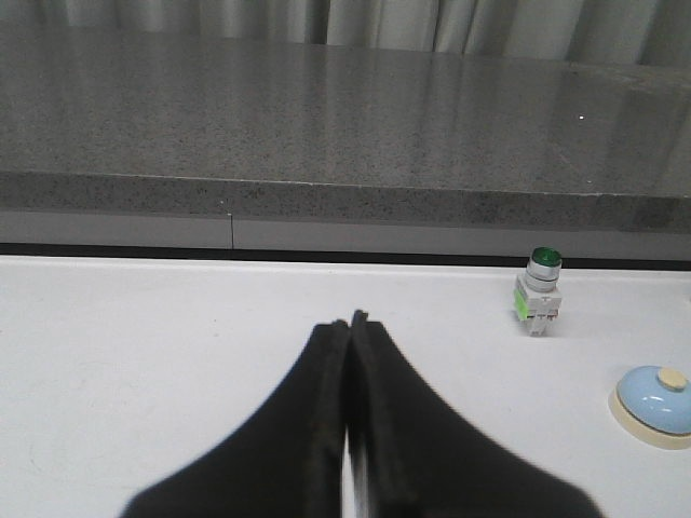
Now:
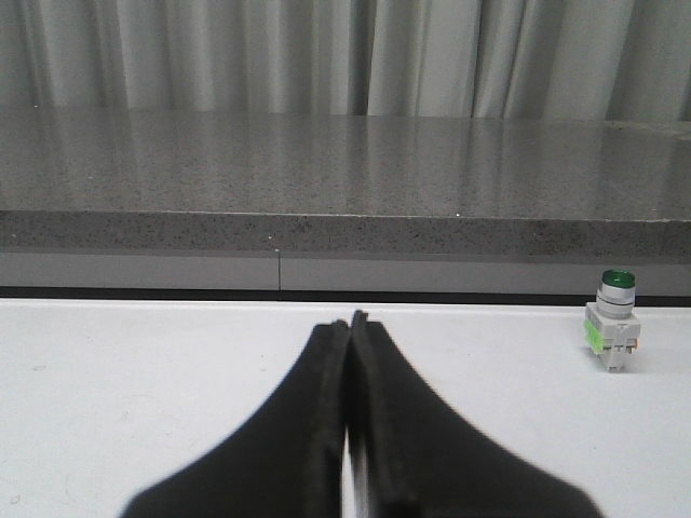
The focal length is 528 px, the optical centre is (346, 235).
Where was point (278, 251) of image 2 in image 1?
[229, 215]
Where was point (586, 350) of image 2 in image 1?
[513, 314]
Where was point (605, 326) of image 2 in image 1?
[530, 298]
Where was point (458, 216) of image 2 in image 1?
[406, 185]
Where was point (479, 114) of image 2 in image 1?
[441, 49]
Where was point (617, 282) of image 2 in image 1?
[544, 260]
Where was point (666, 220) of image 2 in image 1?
[598, 194]
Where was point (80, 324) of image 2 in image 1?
[33, 284]
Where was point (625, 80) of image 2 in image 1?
[588, 18]
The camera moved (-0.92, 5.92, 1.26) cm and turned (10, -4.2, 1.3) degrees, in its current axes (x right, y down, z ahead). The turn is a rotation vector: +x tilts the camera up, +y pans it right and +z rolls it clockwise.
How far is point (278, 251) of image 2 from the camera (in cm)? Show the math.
In image 1: (229, 215)
Lens distortion: small
Corrected for the turn = (229, 215) rotated by (-10, 4.2, -1.3) degrees = (269, 310)
Shift in y = 310 - 251 = 59 px
Pixels from centre = 310 - 235 = 75 px
Depth = (focal length * move down - pixels from centre * move ahead) / shift = (528 * 5.92 - 75 * 1.26) / 59 = (3125.76 - 94.5) / 59 = 3031.26 / 59 = 51.4 cm
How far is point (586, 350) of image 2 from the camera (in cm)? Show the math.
In image 1: (513, 314)
Lens distortion: small
Corrected for the turn = (513, 314) rotated by (-10, 4.2, -1.3) degrees = (568, 411)
Shift in y = 411 - 350 = 61 px
Pixels from centre = 411 - 235 = 176 px
Depth = (focal length * move down - pixels from centre * move ahead) / shift = (528 * 5.92 - 176 * 1.26) / 61 = (3125.76 - 221.76) / 61 = 2904 / 61 = 47.6 cm
